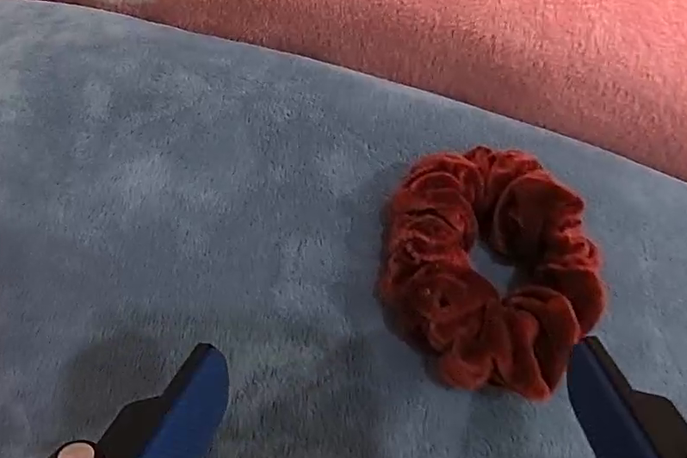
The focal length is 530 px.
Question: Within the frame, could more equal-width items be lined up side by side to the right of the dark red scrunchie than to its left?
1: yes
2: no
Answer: 2

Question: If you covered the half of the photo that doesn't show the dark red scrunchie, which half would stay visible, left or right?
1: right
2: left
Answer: 1

